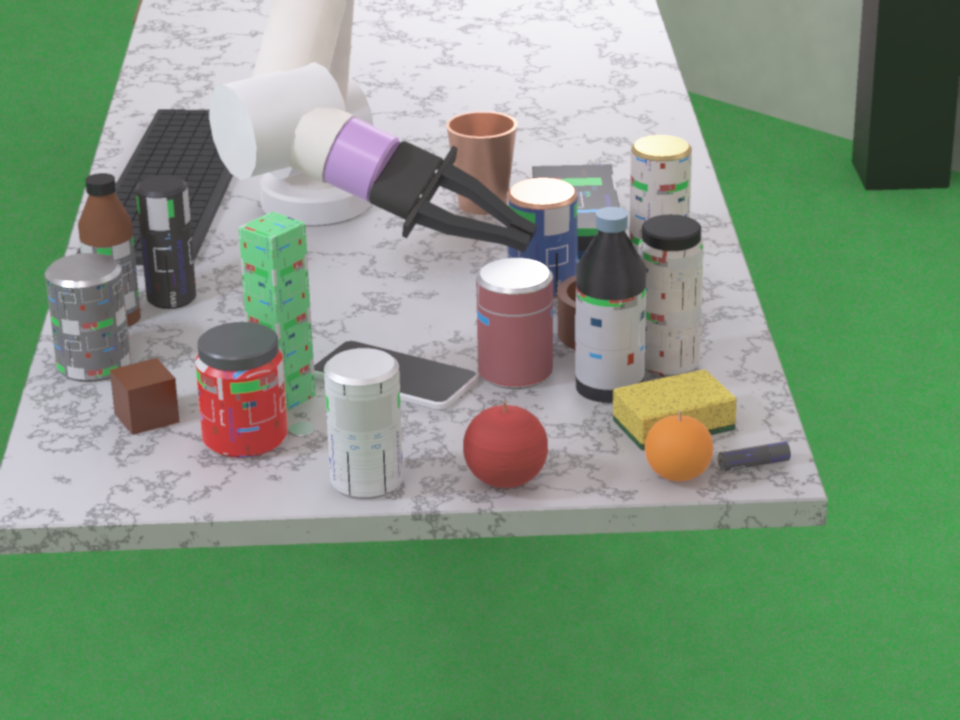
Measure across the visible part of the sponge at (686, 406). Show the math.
Actual size ~ 11.4 cm
Opposite edges: (615, 422), (734, 396)
Size in pixels = sqrt((734 - 615)**2 + (422 - 396)**2) = 122 px
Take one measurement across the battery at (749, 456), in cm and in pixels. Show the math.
Actual size ~ 6.9 cm
Opposite edges: (718, 462), (790, 450)
Size in pixels = sqrt((790 - 718)**2 + (462 - 450)**2) = 73 px
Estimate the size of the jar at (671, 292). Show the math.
Actual size ~ 15.8 cm
Opposite edges: (671, 214), (671, 375)
Size in pixels = 375 - 214 = 161 px
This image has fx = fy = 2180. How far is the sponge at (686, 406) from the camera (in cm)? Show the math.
Depth = focal length * actual size / size in pixels = 2180 * 11.4 / 122 = 203.7 cm
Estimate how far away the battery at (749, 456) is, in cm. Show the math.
Depth = focal length * actual size / size in pixels = 2180 * 6.9 / 73 = 206.1 cm
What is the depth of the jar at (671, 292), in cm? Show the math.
Depth = focal length * actual size / size in pixels = 2180 * 15.8 / 161 = 213.9 cm
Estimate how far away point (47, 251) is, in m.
4.389
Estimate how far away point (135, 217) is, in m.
2.462
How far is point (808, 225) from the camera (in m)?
4.439
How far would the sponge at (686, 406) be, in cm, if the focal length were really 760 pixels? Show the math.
Depth = focal length * actual size / size in pixels = 760 * 11.4 / 122 = 71.0 cm
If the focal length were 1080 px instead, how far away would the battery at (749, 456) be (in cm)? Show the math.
Depth = focal length * actual size / size in pixels = 1080 * 6.9 / 73 = 102.1 cm
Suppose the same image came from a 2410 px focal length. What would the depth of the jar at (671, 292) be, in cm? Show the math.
Depth = focal length * actual size / size in pixels = 2410 * 15.8 / 161 = 236.5 cm
